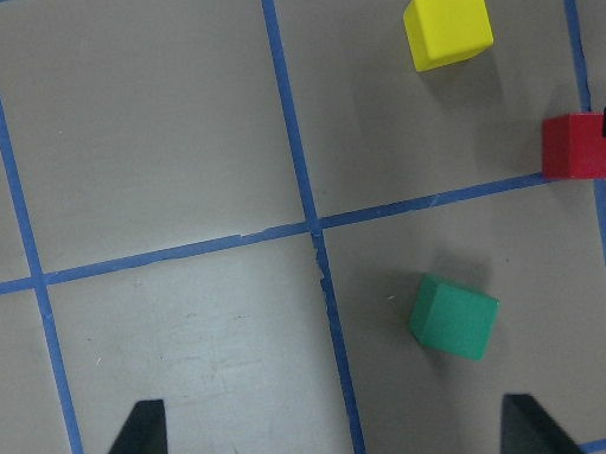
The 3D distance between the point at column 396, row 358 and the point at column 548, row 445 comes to 36.0cm.
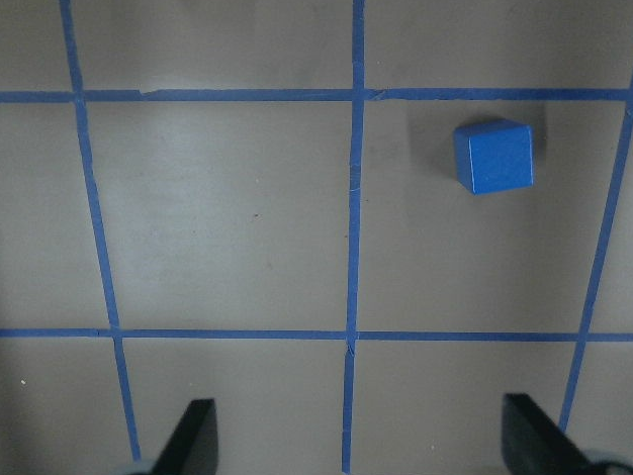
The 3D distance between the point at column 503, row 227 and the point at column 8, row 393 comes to 55.9cm.
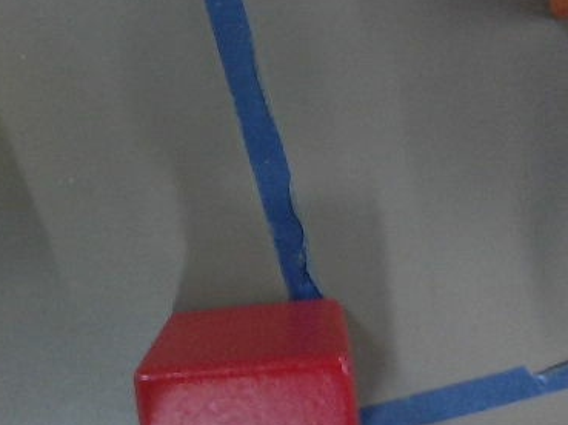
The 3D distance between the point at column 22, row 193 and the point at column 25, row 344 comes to 4.5cm.
